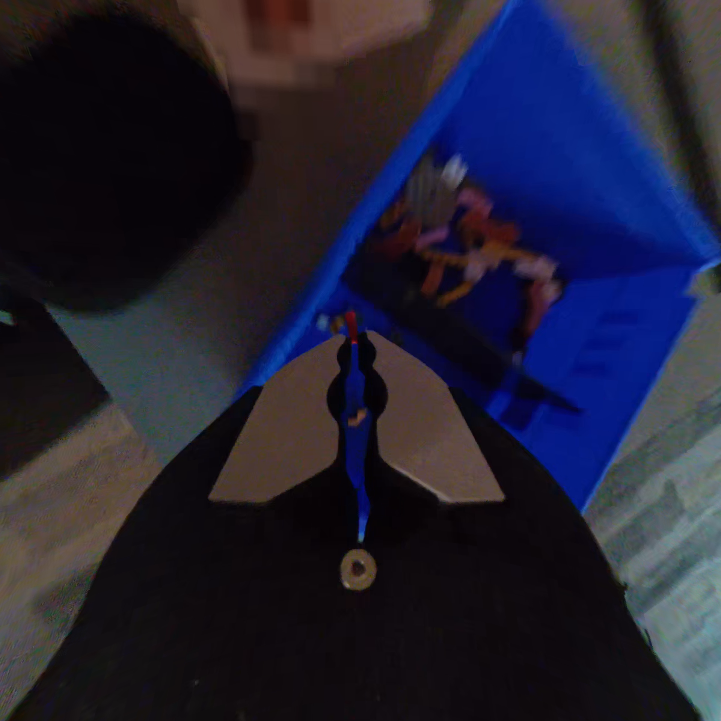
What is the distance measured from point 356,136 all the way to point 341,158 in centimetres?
2.1

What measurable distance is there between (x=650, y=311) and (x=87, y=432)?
1128mm

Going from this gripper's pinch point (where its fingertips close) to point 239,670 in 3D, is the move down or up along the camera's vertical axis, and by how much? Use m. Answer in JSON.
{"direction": "down", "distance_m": 0.051}

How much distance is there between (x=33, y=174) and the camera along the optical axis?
0.603 ft

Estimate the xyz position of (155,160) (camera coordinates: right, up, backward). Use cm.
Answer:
(-13.4, 13.0, -19.8)

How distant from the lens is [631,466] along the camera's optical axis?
1.227 m

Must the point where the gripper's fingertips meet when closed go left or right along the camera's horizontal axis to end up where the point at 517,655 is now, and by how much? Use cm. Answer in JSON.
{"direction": "right", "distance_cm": 2.2}

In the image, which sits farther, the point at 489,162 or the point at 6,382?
the point at 6,382

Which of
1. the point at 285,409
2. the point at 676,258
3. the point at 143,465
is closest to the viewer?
the point at 285,409

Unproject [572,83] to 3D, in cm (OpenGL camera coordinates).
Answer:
(11.7, 15.4, -16.8)

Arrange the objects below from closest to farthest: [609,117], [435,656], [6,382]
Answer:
[435,656] → [609,117] → [6,382]

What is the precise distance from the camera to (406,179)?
0.240 metres

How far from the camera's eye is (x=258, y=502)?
0.206 ft

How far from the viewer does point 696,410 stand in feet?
4.176

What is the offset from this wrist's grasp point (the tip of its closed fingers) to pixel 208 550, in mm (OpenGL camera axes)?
(-26, -45, 88)

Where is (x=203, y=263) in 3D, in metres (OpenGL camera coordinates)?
(-0.117, 0.072, -0.225)

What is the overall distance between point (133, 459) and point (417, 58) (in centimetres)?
103.2

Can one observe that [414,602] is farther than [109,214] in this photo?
No

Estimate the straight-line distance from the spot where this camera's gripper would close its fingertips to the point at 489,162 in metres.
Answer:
0.194

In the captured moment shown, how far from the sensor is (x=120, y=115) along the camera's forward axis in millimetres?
191

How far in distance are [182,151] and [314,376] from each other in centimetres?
20.5

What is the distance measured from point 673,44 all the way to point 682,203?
27.0 cm

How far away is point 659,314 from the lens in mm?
215

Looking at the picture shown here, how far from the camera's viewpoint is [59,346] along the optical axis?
0.263 m

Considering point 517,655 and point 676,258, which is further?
point 676,258

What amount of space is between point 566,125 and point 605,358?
15.9cm

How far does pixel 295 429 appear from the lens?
0.080 metres
